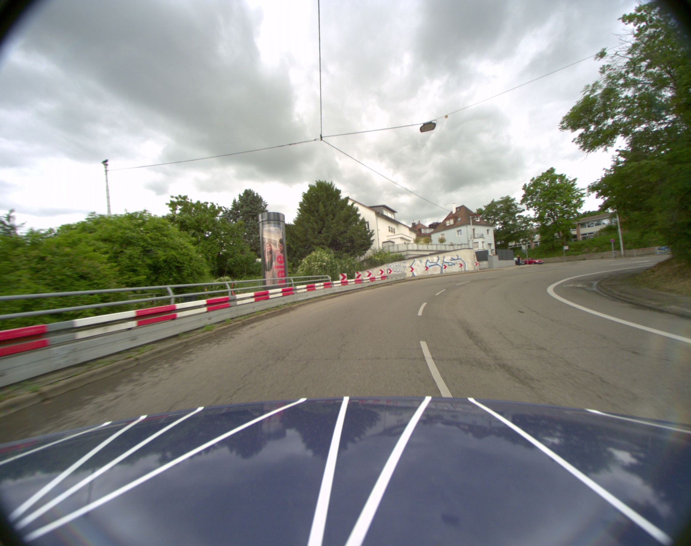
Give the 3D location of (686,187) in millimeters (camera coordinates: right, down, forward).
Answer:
(14022, -3624, 10017)

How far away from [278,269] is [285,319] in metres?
5.19

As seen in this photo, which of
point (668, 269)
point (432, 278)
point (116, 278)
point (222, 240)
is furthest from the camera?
point (222, 240)

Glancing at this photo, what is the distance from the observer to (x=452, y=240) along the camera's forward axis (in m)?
48.8

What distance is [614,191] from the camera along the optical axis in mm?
12457

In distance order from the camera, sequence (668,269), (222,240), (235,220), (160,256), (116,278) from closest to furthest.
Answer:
(116,278) < (160,256) < (668,269) < (222,240) < (235,220)

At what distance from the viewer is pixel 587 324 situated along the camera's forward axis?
7.10 meters

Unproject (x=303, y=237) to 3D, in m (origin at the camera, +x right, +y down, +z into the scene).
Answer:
(-4.97, -4.39, 27.96)

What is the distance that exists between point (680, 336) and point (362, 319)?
8.03 meters

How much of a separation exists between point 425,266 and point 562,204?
3734 cm

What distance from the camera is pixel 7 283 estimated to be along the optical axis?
18.2ft

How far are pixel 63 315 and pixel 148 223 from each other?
7.33 meters

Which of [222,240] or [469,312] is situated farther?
[222,240]

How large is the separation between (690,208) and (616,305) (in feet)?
20.6

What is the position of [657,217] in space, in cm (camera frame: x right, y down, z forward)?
(1363, -254, 1063)

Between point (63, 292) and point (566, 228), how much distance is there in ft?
214

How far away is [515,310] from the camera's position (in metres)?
9.57

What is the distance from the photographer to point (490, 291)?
51.3ft

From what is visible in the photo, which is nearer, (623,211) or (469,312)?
(469,312)

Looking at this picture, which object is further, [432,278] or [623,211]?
[432,278]

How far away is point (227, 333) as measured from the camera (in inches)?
256

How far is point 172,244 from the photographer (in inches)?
496

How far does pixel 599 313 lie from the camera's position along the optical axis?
846 cm
